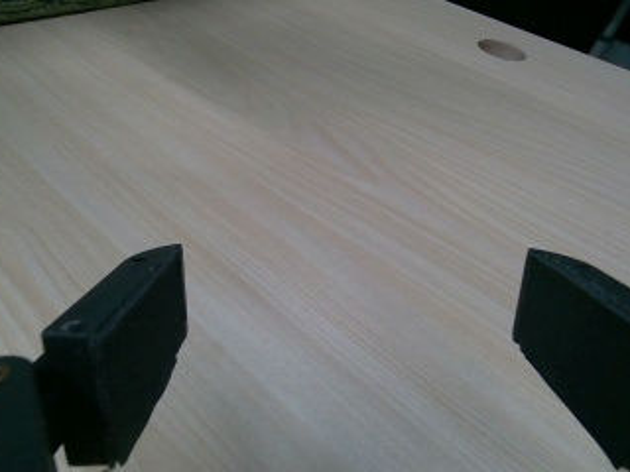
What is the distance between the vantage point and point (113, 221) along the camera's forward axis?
198 millimetres

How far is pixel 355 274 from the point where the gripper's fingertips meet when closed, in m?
0.09

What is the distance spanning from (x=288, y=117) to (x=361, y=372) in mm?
178

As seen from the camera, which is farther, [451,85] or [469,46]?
[469,46]

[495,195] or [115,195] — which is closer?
[115,195]

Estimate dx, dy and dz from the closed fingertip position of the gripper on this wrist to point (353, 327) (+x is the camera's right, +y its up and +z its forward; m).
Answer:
(0.009, -0.030, 0.065)

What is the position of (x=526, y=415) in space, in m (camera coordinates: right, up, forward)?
(0.080, -0.068, 0.162)

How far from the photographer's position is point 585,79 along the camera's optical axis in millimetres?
403

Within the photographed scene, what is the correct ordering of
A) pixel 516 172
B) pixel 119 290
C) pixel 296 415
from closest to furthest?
1. pixel 119 290
2. pixel 296 415
3. pixel 516 172

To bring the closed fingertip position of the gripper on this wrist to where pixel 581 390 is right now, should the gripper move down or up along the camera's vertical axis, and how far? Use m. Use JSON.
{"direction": "down", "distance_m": 0.020}

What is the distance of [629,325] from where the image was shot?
6.9 centimetres

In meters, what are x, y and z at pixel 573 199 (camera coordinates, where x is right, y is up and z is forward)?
(0.160, 0.022, 0.265)

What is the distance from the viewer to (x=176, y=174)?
0.744 feet

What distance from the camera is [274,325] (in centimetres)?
17.4

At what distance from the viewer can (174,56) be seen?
31.5 cm

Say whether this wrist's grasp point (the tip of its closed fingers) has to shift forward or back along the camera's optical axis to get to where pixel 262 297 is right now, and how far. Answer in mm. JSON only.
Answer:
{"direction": "forward", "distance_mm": 69}

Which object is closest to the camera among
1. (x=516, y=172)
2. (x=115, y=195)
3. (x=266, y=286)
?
(x=266, y=286)

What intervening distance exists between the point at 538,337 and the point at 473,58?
37.1 centimetres

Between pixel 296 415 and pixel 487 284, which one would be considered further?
pixel 487 284

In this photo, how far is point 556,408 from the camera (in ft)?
0.54

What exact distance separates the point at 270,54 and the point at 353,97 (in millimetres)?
82

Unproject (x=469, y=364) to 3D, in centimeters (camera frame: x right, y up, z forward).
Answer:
(6.3, -5.2, 17.4)

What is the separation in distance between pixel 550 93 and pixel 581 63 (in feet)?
0.33

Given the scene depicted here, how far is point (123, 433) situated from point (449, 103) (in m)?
0.32

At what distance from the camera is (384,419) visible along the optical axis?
154mm

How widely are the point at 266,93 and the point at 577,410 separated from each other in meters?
0.27

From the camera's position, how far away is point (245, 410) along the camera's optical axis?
149 millimetres
